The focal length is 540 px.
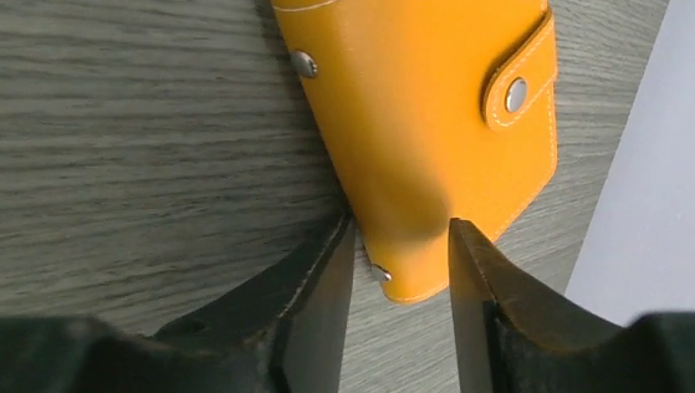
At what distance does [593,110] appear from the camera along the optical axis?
0.246 meters

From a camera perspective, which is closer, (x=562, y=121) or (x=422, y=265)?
(x=422, y=265)

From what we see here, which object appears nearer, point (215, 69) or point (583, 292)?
point (215, 69)

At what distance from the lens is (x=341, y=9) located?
0.100 meters

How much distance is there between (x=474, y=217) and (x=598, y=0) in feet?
0.399

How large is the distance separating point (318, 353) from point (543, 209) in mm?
188

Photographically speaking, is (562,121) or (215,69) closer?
(215,69)

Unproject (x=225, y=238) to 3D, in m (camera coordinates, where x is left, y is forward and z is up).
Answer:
(0.029, 0.135, -0.010)

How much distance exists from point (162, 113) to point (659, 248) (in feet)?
0.933

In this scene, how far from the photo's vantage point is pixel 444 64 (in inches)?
4.79

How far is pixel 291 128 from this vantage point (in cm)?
13.4

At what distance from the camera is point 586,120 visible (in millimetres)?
246

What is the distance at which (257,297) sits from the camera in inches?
3.50

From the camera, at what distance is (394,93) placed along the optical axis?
0.385 ft

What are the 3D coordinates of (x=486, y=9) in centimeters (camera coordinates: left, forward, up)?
(-3.3, 12.3, 4.5)

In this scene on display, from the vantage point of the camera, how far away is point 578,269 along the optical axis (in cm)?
32.9

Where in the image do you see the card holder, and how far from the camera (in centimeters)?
[423, 100], 12.3 centimeters
